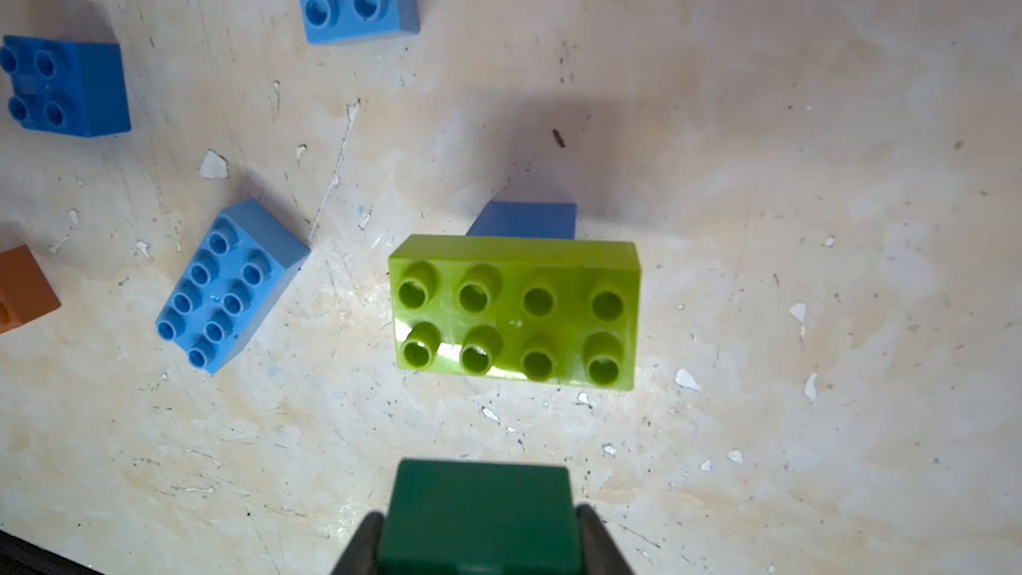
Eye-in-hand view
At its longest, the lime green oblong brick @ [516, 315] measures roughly 6 centimetres.
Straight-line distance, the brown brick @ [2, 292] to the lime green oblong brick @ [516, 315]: 24 centimetres.
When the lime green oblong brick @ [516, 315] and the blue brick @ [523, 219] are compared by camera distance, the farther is the blue brick.
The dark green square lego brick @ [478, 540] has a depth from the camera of 8 centimetres.
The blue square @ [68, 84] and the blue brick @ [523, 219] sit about 17 centimetres from each other.
